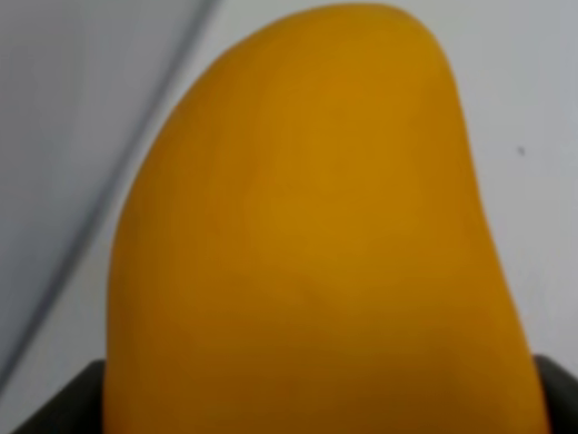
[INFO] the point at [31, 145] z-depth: 0.196 m
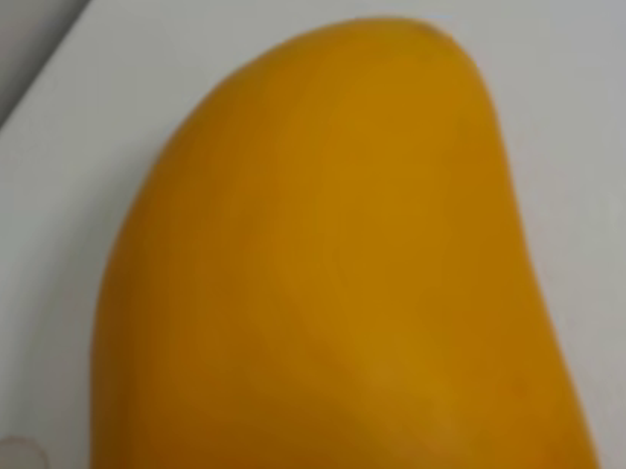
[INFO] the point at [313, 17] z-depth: 0.163 m
